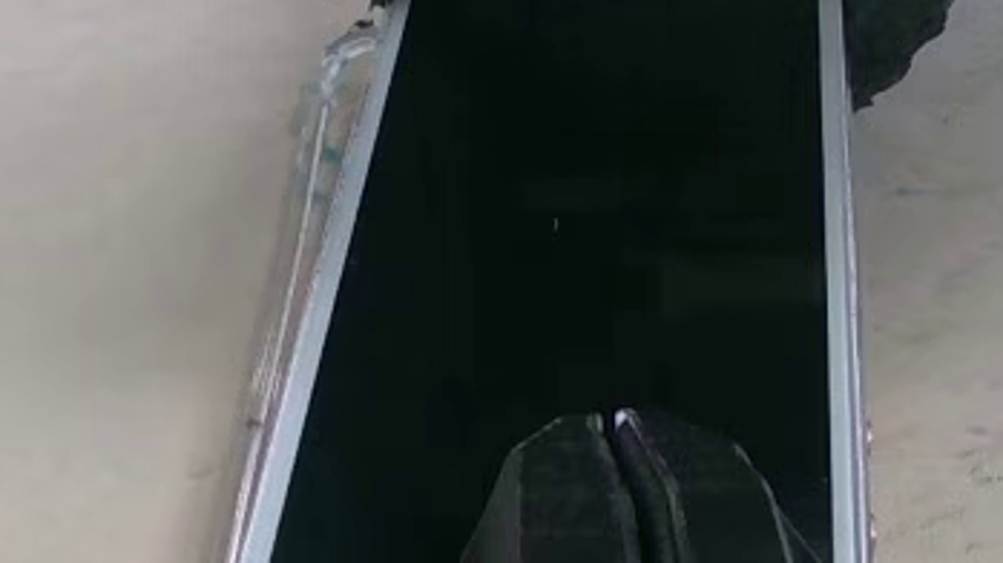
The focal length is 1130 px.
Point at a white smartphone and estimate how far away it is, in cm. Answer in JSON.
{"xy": [593, 213], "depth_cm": 12.0}
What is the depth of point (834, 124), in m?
0.12
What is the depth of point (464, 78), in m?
0.13
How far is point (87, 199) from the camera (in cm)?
13.4
